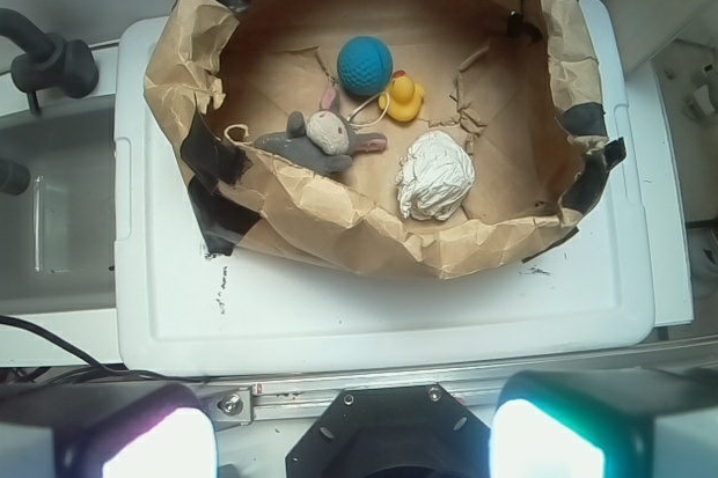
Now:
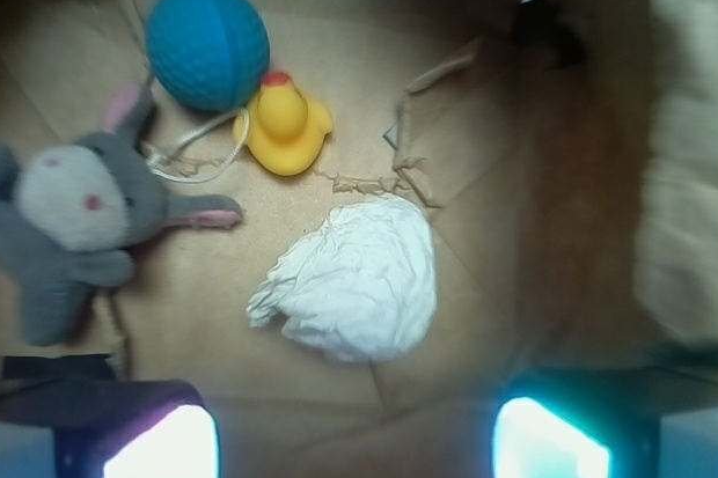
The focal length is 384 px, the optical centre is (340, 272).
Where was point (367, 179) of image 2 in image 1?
[445, 118]
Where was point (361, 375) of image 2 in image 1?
[458, 215]
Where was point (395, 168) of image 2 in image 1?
[458, 110]
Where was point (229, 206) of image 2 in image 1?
[383, 137]
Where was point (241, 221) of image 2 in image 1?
[386, 147]
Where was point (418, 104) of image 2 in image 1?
[465, 76]
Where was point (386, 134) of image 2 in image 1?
[451, 95]
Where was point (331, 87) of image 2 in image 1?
[419, 76]
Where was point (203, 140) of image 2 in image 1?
[361, 112]
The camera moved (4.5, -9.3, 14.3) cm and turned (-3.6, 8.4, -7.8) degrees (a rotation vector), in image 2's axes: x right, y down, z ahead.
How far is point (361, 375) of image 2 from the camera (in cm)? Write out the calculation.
Match in image 1: (458, 215)
Lens distortion: small
With the camera's turn undone = (458, 215) rotated by (3.6, -8.4, 7.8) degrees = (408, 205)
Shift in y = 205 - 375 = -170 px
Pixels from centre = 205 - 272 = -67 px
Depth = (focal length * move down - pixels from centre * move ahead) / shift = (384 * (-9.3) - (-67) * 14.3) / (-170) = (-3571.2 - (-958.1)) / (-170) = -2613.1 / (-170) = 15.4 cm
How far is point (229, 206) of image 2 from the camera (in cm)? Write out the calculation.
Match in image 1: (383, 137)
Lens distortion: small
With the camera's turn undone = (383, 137) rotated by (3.6, -8.4, 7.8) degrees = (347, 114)
Shift in x = 347 - 229 = 118 px
Pixels from centre = 347 - 340 = 7 px
Depth = (focal length * move right - pixels from centre * move ahead) / shift = (384 * 4.5 - 7 * 14.3) / 118 = (1728 - 100.1) / 118 = 1627.9 / 118 = 13.8 cm
